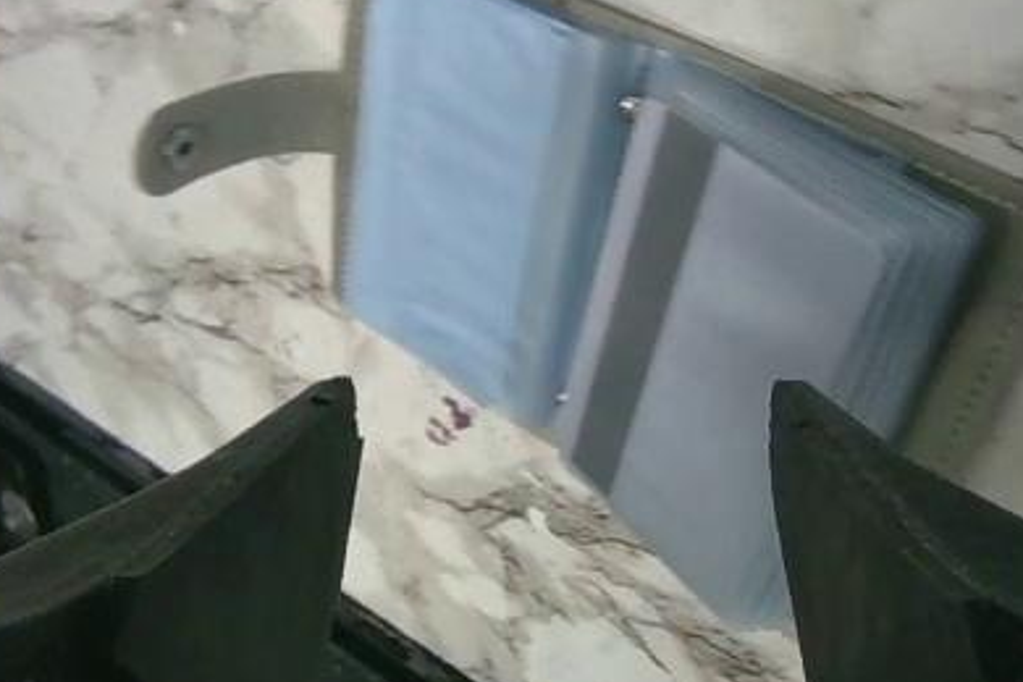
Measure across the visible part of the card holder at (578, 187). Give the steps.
Physical size ≈ 16.5 cm
Edges: (349, 5), (969, 463)
Size in pixels = √((969 − 349)² + (463 − 5)²) = 771 px
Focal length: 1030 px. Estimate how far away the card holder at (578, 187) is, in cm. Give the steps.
Distance = focal length × physical size ÷ size in pixels = 1030 × 16.5 ÷ 771 = 22.0 cm
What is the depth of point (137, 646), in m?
0.079
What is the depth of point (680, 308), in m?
0.188
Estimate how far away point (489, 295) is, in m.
0.227
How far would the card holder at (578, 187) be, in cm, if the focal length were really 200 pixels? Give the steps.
Distance = focal length × physical size ÷ size in pixels = 200 × 16.5 ÷ 771 = 4.3 cm
